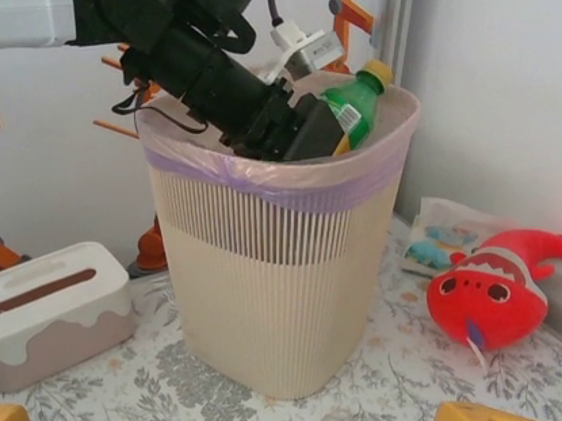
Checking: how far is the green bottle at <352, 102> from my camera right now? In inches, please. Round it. 20 inches
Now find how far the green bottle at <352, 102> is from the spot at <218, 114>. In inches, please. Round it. 6 inches
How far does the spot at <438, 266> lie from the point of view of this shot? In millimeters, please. 771 millimeters
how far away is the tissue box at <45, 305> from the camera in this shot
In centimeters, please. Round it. 59 centimeters
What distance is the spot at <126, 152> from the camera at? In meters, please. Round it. 0.75 meters
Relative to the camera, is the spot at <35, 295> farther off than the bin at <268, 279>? Yes
